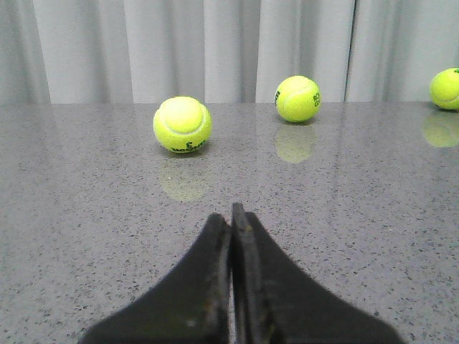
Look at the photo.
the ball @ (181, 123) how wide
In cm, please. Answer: Looks like 7.0 cm.
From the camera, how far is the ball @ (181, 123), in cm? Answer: Close to 39.9 cm.
